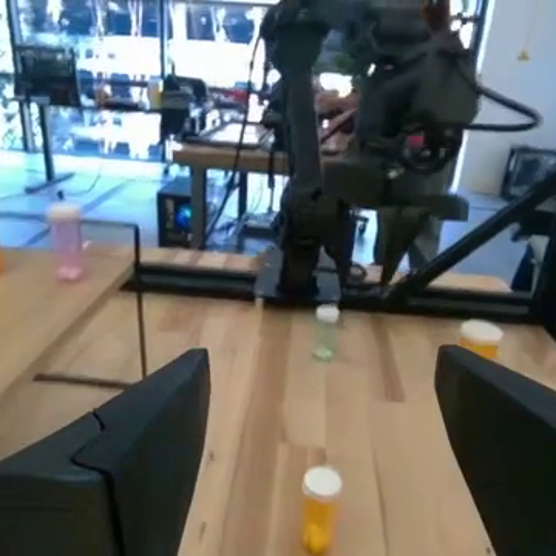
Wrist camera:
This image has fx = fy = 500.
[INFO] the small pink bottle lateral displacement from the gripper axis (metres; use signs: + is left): 0.18
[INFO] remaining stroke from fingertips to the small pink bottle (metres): 0.30
